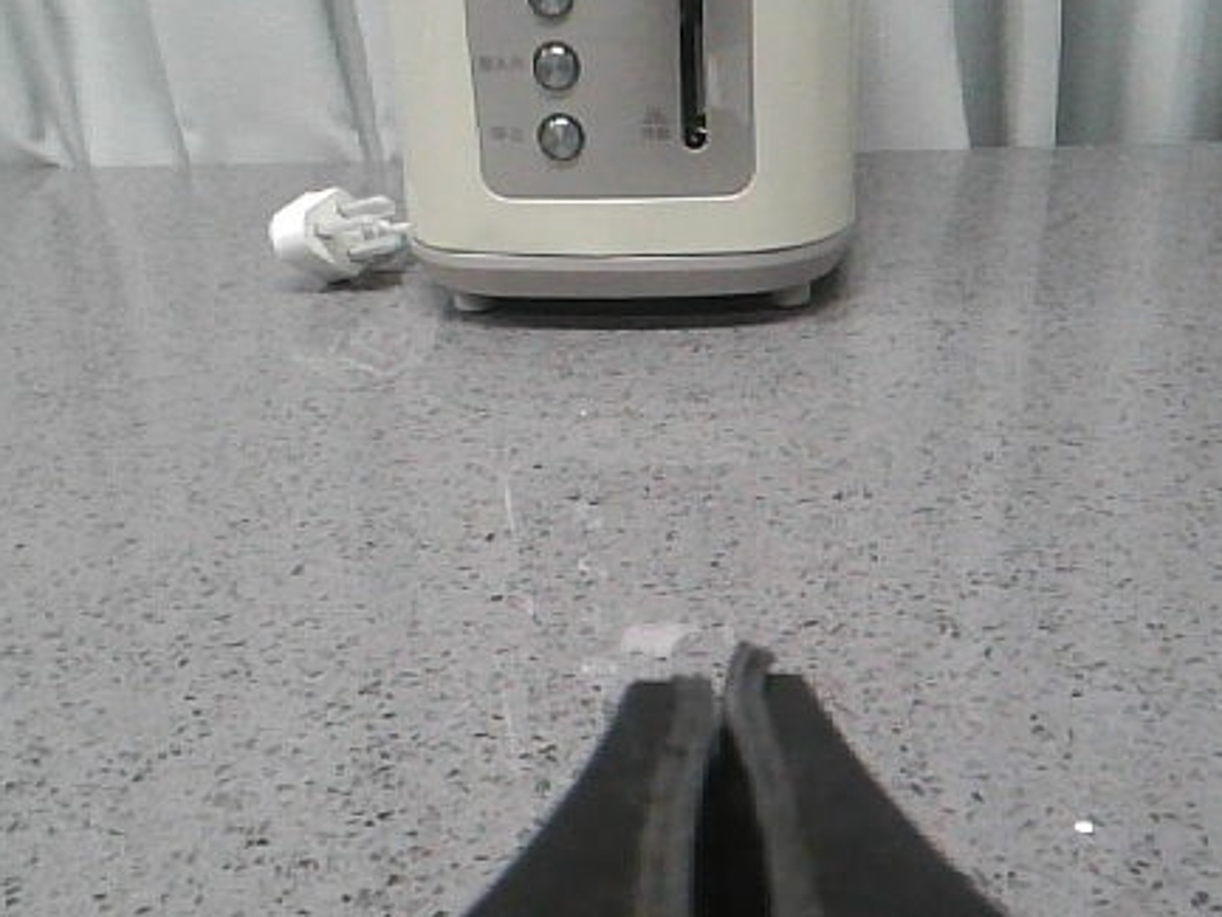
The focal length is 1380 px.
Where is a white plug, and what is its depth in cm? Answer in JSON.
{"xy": [331, 235], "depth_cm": 48.0}
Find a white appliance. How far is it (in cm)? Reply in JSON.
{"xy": [627, 4], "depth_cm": 39.8}
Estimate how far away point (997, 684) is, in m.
0.262
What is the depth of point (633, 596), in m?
0.295
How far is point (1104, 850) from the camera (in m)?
0.220
